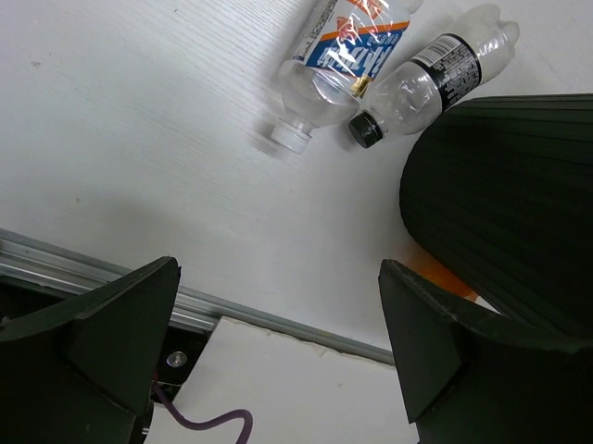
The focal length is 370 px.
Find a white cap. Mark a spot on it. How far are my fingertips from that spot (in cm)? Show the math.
Where the fingertips would meet: at (276, 266), depth ≈ 14.9 cm
White cap: at (284, 134), depth ≈ 29.1 cm
Forward = object depth − fingertip depth = 29.1 − 14.9 = 14.2 cm
Right of the fingertips ≈ 0.2 cm
Down from the fingertips ≈ -9.0 cm
Straight-line distance = √(forward² + right² + down²) = √(14.2² + 0.2² + (-9.0)²) = 16.8 cm
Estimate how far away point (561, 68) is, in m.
0.395
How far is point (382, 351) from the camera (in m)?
0.476
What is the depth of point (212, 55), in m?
0.293
